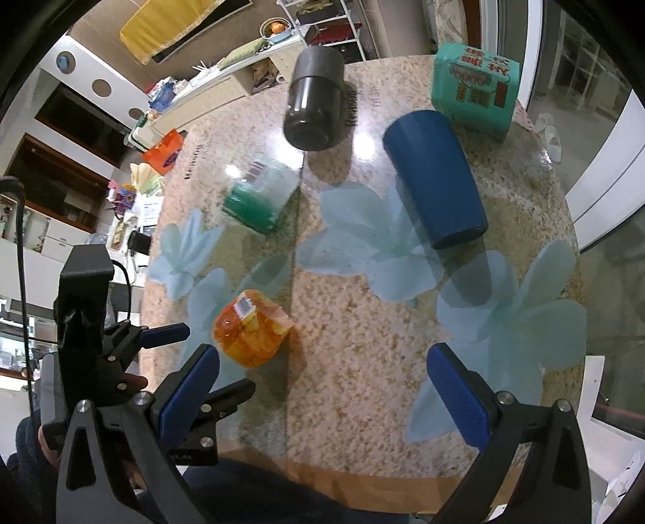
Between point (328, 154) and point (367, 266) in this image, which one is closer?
point (367, 266)

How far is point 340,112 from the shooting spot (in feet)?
0.991

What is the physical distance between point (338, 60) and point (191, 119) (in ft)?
7.228

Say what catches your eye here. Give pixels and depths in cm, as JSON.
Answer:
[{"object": "black container", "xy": [315, 109], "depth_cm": 23.8}, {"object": "blue tumbler", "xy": [437, 179], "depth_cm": 17.6}, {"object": "teal pack", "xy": [474, 87], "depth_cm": 15.8}]

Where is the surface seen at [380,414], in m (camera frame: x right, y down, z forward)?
(0.053, 0.134, 0.204)

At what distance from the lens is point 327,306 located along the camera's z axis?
0.812 feet

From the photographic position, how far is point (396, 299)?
22.5cm

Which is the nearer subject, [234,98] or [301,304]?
[301,304]

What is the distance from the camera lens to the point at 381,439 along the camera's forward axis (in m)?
0.197

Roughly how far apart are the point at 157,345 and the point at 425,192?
27.9 cm

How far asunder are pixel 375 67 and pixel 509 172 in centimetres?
28.3

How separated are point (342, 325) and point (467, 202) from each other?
160 mm

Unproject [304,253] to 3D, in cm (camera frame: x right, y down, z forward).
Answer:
(-2.2, -2.2, 27.0)

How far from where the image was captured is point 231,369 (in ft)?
0.892

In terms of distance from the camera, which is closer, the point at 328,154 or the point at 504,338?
the point at 504,338

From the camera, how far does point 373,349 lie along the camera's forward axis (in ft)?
0.728

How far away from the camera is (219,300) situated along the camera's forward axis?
30.0cm

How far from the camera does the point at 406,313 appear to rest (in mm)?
219
